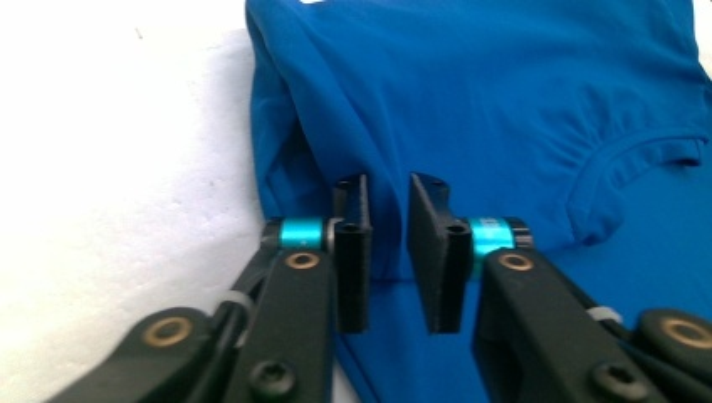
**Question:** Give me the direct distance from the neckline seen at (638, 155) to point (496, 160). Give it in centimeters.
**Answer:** 10.4 centimeters.

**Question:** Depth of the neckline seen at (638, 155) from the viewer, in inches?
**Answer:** 7.7 inches.

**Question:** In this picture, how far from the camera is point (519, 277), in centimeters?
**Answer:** 6.8 centimeters.

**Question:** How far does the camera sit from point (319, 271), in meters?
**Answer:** 0.067 meters.

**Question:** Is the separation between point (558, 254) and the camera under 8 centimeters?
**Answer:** No.

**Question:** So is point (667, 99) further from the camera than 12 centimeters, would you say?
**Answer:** Yes.

